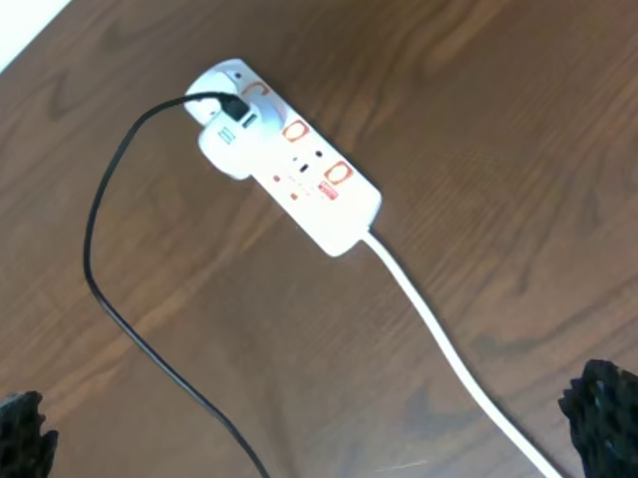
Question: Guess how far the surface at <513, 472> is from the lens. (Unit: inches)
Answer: 15.5 in.

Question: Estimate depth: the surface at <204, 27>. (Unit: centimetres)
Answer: 51.5 cm.

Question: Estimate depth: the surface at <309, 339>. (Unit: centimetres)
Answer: 44.2 cm.

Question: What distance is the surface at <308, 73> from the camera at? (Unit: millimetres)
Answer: 482 mm.

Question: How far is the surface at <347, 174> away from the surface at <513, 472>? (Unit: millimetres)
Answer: 252 mm.

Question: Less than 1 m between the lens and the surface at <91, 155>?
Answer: Yes.

